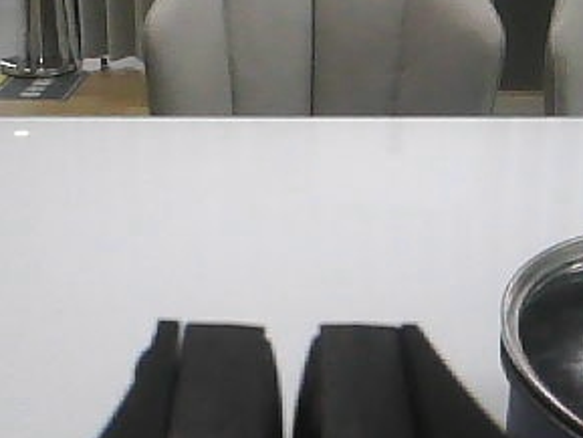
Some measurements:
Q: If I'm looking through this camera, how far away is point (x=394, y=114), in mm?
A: Roughly 1368 mm
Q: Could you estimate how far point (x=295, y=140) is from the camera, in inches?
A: Roughly 34.2 in
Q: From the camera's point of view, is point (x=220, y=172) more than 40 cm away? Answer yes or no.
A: Yes
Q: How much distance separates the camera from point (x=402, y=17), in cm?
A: Roughly 134.2 cm
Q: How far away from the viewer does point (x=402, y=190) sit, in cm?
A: Roughly 75.7 cm
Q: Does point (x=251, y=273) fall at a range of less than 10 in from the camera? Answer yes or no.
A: No
